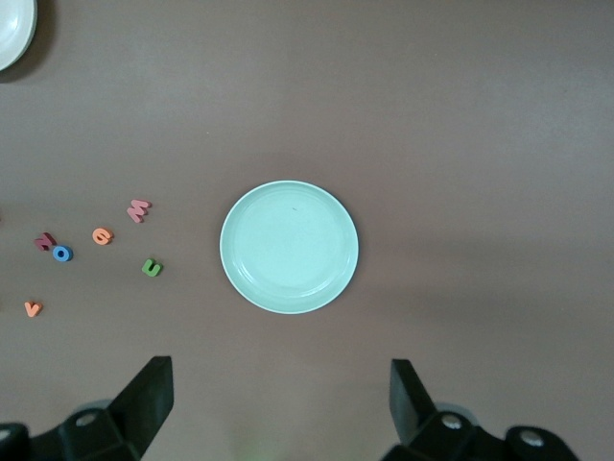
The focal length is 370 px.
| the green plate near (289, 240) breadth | 20 centimeters |
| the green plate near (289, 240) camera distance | 55 centimeters |
